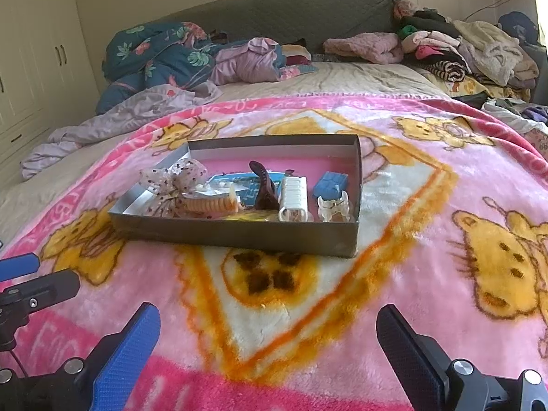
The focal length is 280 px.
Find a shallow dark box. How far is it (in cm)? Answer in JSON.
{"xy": [233, 235], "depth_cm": 28.2}
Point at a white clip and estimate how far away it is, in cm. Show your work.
Position in the image: (293, 197)
Opposite edges: (278, 198), (307, 198)
Span in the image = 307 - 278 = 29 px
Real span ≈ 2.8 cm
Distance = focal length · real span / span in the image = 280 · 2.8 / 29 = 27.0 cm
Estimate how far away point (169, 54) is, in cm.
118.0
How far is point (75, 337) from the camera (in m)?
0.231
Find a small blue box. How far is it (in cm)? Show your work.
Position in the image: (330, 184)
Opposite edges: (315, 184), (346, 188)
Span in the image = √((346 - 315)² + (188 - 184)²) = 31 px
Real span ≈ 3.5 cm
Distance = focal length · real span / span in the image = 280 · 3.5 / 31 = 31.6 cm
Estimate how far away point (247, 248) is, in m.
0.290
